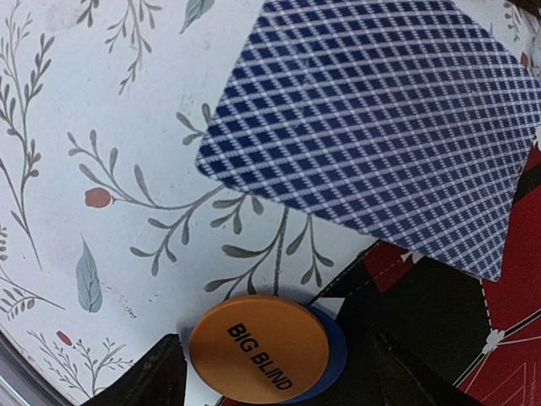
Sideways and up-down adjustment to point the claw at the blue disc? I need it in centimeters.

Right: 2.1 cm, then up: 0.4 cm

